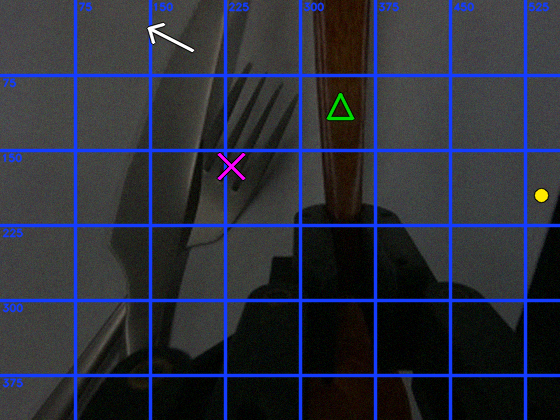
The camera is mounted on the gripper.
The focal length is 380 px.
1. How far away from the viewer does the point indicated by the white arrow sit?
135 mm
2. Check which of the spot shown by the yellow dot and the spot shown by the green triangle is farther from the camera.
The spot shown by the yellow dot
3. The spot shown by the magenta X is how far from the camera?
133 mm
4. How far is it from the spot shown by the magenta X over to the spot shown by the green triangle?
58 mm
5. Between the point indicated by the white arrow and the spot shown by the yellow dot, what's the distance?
151 mm
